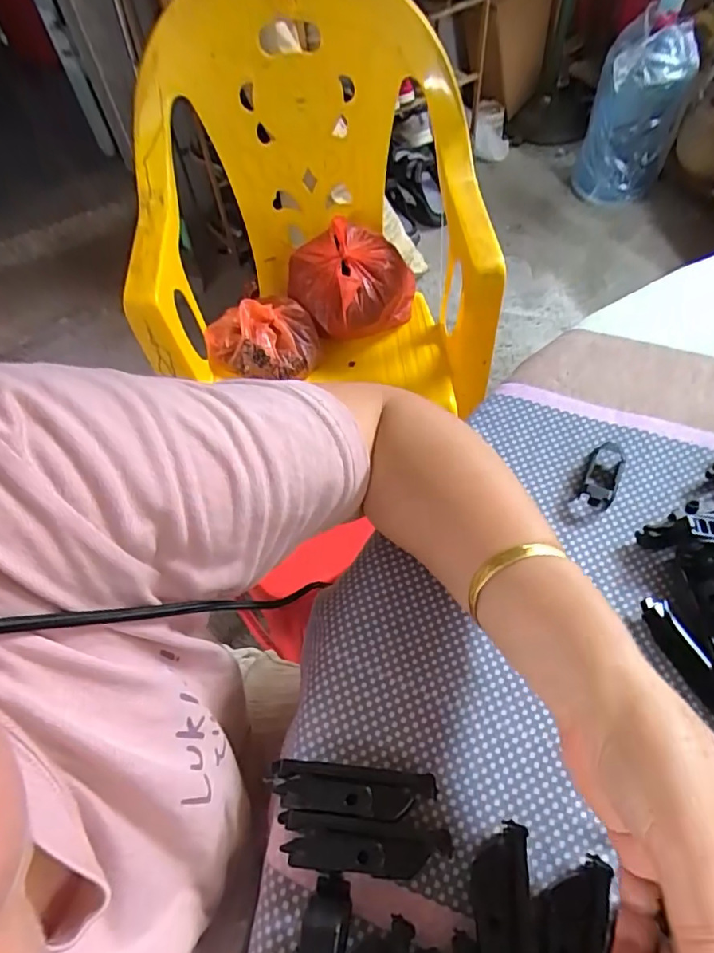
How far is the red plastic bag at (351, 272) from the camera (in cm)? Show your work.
Edge pixels: (314, 239), (393, 329)
True size ≈ 21.6 cm
Size in the image = √((393 - 314)² + (329 - 239)²) = 120 px
Focal length ≈ 550 px
Depth = focal length × true size / size in the image = 550 × 21.6 / 120 = 99.0 cm
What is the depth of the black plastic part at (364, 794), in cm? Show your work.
Edge pixels: (272, 782), (436, 799)
True size ≈ 8.0 cm
Size in the image = √((436 - 272)² + (799 - 782)²) = 165 px
Depth = focal length × true size / size in the image = 550 × 8.0 / 165 = 26.7 cm
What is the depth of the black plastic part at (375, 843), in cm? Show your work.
Edge pixels: (285, 842), (449, 854)
True size ≈ 7.7 cm
Size in the image = √((449 - 285)² + (854 - 842)²) = 164 px
Depth = focal length × true size / size in the image = 550 × 7.7 / 164 = 25.8 cm
